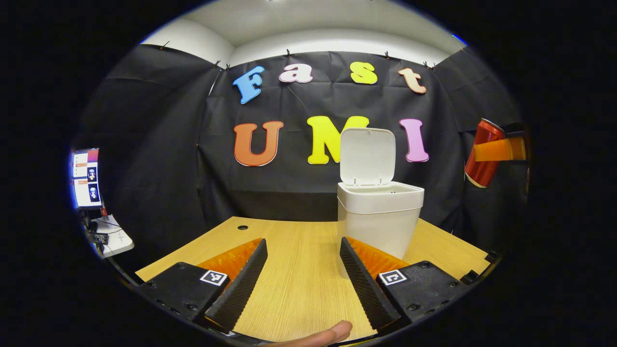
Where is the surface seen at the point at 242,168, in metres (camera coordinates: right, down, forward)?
(-0.359, -0.049, 0.787)

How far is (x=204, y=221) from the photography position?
0.779m

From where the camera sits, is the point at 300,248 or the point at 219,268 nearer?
the point at 219,268

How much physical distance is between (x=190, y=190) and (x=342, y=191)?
84.4 centimetres

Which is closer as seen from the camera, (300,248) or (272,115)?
(300,248)

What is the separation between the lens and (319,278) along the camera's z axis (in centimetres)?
32.8

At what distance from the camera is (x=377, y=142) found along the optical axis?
1.410 ft

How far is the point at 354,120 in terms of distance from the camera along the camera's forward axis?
2.560 feet

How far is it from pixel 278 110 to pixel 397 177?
2.599 feet

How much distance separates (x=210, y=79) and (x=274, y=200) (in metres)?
1.057

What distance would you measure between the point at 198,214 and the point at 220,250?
488 mm

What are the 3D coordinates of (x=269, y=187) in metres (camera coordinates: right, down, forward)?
(-0.205, 0.063, 0.794)

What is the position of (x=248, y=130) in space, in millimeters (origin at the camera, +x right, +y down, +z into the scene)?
(-334, -293, 786)

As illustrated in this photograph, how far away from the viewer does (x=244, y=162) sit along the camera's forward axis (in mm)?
786

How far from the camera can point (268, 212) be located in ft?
2.627

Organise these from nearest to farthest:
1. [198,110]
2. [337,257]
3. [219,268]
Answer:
[219,268], [337,257], [198,110]

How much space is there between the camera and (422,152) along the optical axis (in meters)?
0.715

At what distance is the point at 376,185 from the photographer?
0.452 metres

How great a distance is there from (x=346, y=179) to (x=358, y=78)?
82.9 centimetres

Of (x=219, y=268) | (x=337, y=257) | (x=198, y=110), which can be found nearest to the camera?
(x=219, y=268)

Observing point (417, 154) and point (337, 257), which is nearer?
point (337, 257)

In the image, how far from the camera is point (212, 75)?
708 mm

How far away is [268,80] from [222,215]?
3.290ft
